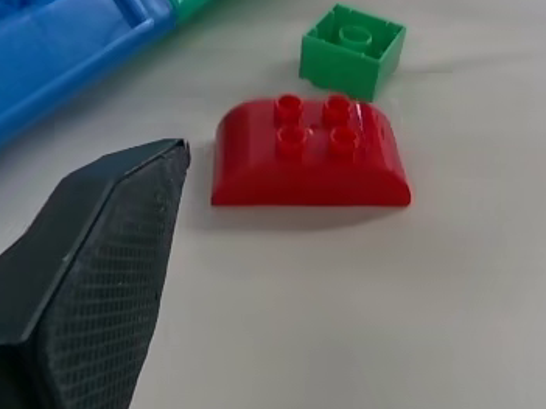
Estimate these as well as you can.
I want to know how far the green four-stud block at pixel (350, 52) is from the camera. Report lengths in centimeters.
~23.1 centimeters
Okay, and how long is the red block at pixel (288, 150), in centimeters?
~5.7 centimeters
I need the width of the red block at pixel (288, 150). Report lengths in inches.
~1.4 inches
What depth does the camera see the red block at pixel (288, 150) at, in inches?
~7.1 inches
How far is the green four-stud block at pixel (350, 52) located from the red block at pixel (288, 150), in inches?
~2.5 inches
